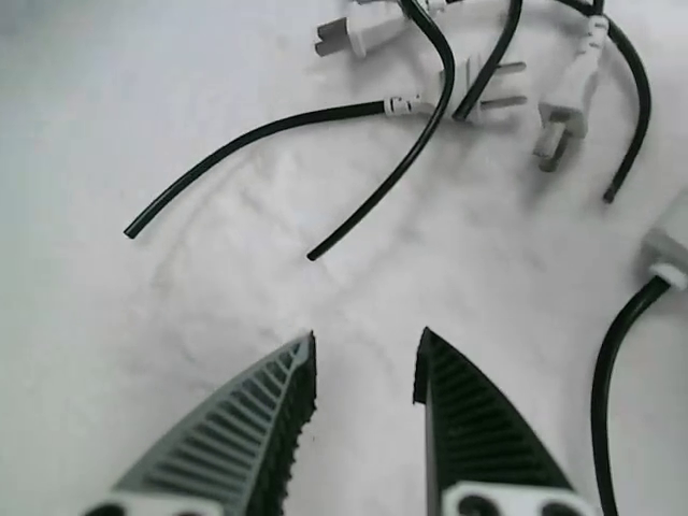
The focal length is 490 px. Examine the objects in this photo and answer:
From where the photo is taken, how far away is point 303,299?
7.21 inches

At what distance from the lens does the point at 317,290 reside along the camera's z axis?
18.2cm

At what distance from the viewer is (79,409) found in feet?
0.698

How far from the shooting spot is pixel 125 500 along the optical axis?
0.257ft

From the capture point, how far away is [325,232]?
0.182 meters

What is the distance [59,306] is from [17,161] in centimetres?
7.1

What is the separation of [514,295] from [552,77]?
7.2 centimetres

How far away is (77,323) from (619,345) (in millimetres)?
210

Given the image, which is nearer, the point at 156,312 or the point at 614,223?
the point at 614,223

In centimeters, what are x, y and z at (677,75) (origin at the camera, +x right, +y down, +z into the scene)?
(10.7, -5.5, 15.2)

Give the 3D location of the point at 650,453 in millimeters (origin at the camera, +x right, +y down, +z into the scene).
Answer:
(97, 62, 150)

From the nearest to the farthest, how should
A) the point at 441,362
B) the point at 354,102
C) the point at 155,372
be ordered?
the point at 441,362 → the point at 354,102 → the point at 155,372

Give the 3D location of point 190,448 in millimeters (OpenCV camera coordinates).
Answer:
(-27, 36, 91)

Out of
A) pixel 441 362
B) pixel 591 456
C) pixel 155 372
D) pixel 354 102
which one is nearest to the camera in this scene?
pixel 441 362

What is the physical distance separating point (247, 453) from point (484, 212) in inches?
4.45

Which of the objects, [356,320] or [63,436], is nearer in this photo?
[356,320]

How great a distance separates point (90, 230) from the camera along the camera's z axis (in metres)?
0.214

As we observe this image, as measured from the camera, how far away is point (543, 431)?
0.159 meters

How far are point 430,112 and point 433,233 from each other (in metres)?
0.043

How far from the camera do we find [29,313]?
22.3cm

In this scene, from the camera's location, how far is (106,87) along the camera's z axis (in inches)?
8.39

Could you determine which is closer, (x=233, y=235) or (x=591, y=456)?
(x=591, y=456)

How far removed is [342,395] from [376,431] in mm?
17
